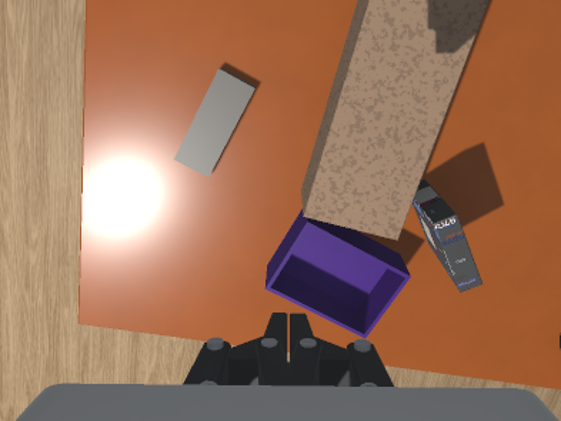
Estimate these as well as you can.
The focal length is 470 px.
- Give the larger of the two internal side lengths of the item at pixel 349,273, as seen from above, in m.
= 0.09
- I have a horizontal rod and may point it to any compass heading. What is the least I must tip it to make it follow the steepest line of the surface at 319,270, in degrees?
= 0
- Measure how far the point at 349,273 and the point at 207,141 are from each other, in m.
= 0.18
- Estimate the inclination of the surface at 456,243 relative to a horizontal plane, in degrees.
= 0
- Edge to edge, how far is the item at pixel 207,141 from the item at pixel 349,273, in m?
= 0.09
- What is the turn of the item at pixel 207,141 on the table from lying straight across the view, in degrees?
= 61
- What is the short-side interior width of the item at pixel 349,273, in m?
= 0.06
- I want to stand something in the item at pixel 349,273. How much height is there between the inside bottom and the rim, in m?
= 0.04
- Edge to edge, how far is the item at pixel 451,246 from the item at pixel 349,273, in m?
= 0.03
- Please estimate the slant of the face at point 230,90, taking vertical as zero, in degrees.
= 90
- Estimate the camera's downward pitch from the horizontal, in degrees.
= 69
